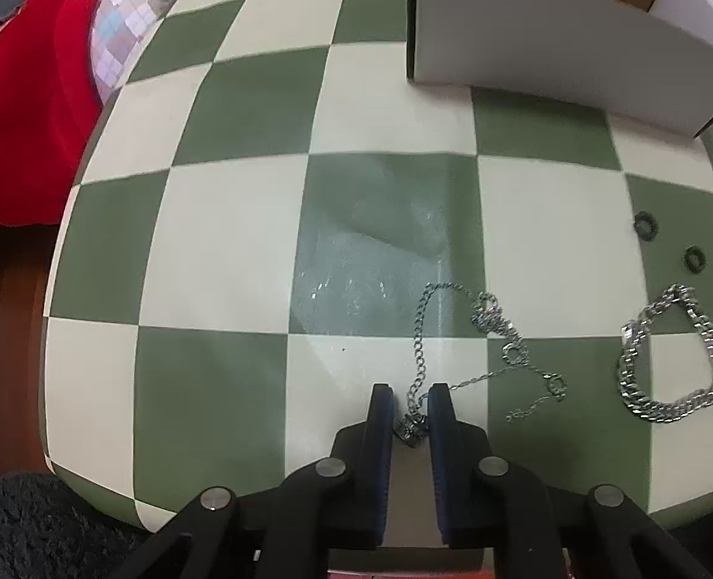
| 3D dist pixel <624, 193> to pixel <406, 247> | 0.110 m. |
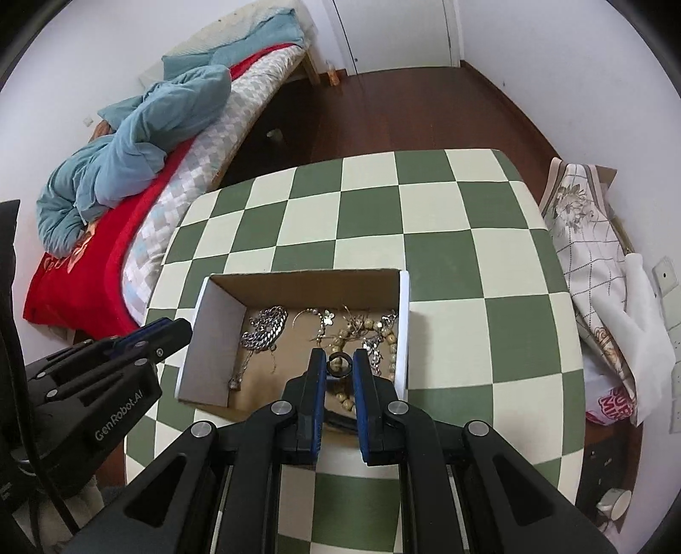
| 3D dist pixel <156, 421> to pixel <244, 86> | 1.083 m. |
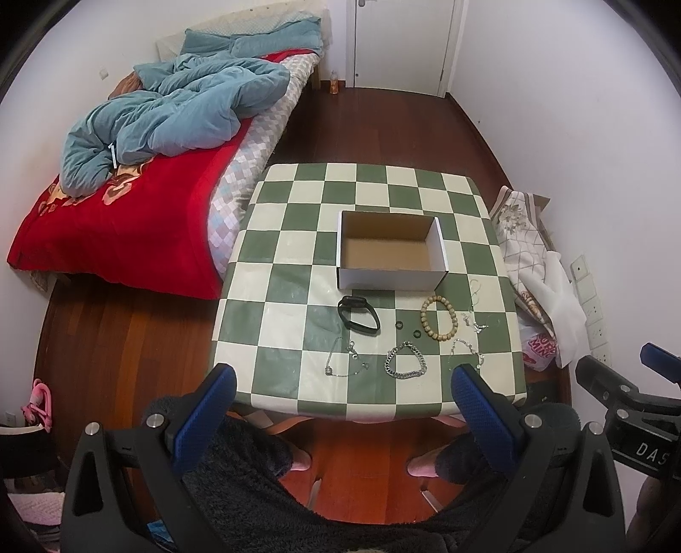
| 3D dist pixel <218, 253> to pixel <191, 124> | 0.382 m. |
